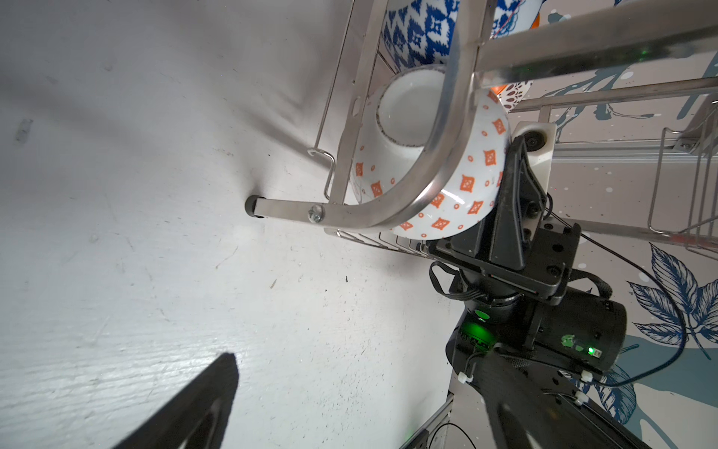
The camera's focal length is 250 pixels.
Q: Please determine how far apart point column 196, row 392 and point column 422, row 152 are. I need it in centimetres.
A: ~11 centimetres
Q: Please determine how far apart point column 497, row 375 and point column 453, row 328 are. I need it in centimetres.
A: ~66 centimetres
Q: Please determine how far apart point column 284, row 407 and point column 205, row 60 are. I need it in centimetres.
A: ~28 centimetres
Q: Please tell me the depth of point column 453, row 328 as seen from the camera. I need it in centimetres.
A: ~67 centimetres
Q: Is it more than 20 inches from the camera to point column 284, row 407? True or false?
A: false
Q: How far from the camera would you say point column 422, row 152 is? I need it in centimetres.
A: ~10 centimetres
